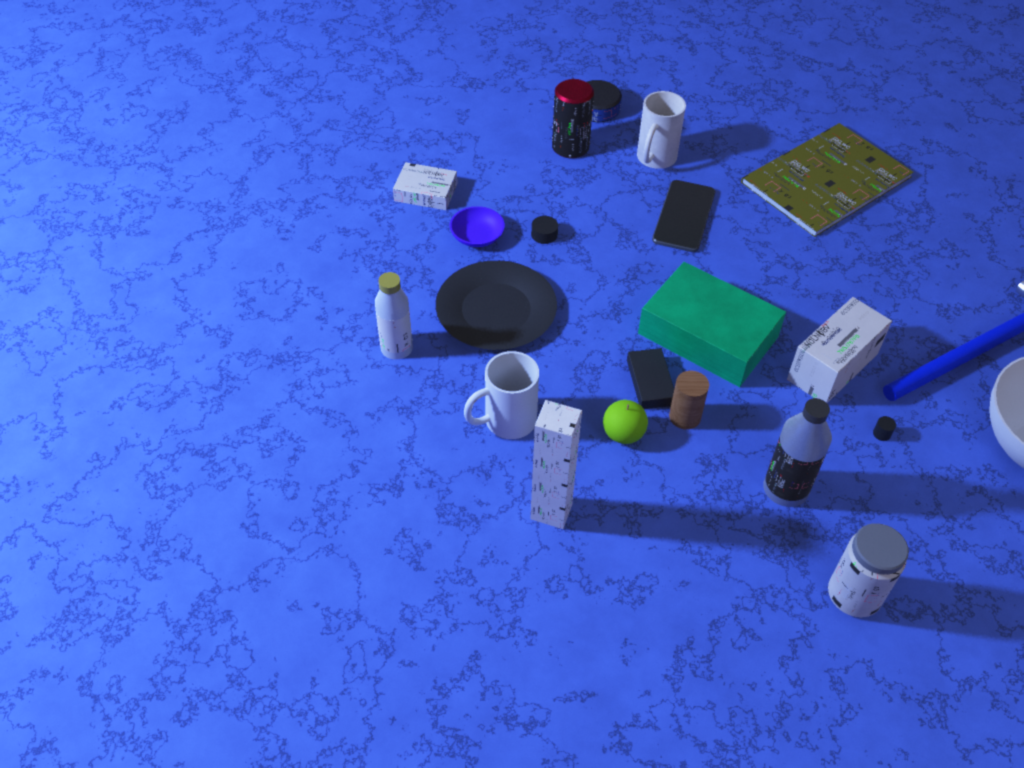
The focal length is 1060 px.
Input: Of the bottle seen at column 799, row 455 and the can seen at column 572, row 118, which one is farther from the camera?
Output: can
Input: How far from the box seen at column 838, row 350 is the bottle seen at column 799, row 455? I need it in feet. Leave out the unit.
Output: 0.8
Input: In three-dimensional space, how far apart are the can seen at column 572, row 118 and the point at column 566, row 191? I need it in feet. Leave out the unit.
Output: 0.4
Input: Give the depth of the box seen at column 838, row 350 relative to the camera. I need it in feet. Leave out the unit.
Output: 4.8
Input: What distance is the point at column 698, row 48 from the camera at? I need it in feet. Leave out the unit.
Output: 6.7
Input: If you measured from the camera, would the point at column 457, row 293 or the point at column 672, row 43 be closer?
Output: point at column 457, row 293
